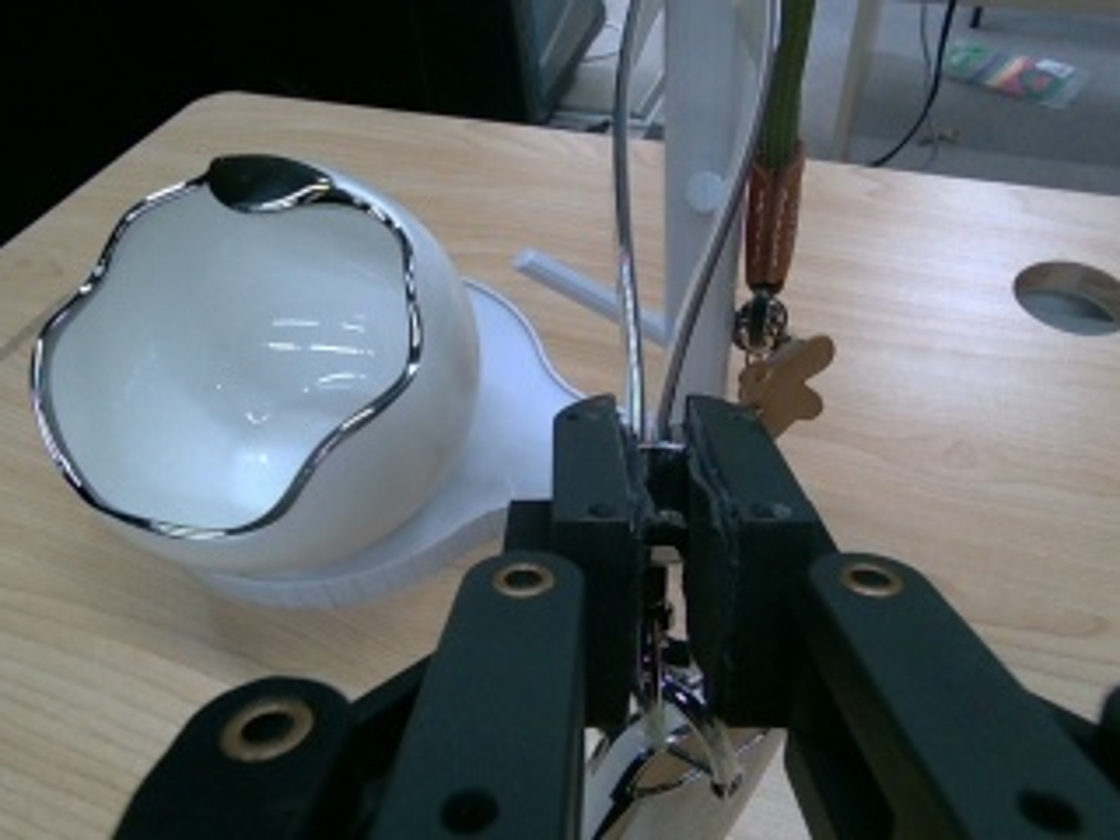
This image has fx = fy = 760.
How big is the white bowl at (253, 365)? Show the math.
Actual size ~ 12.0 cm
Opposite edges: (144, 543), (388, 202)
Size in pixels = sqrt((388 - 144)**2 + (543 - 202)**2) = 419 px
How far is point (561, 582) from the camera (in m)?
0.072
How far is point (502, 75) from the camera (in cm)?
147.7
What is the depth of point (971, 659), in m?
0.061
